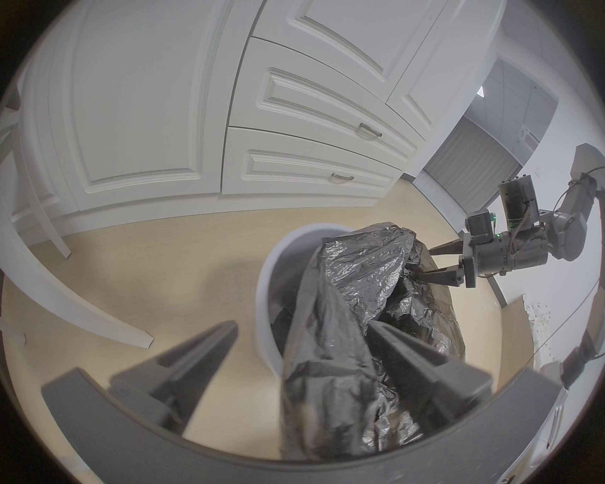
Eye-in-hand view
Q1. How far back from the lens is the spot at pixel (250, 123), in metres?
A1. 0.292 m.

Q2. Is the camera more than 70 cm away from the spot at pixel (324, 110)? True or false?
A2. False.

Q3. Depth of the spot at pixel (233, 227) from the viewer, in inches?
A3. 18.2 in.

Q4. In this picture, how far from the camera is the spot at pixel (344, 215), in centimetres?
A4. 72.1 cm.

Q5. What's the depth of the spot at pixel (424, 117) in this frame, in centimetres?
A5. 43.8 cm.

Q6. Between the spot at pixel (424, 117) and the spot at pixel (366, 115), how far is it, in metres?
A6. 0.320 m.

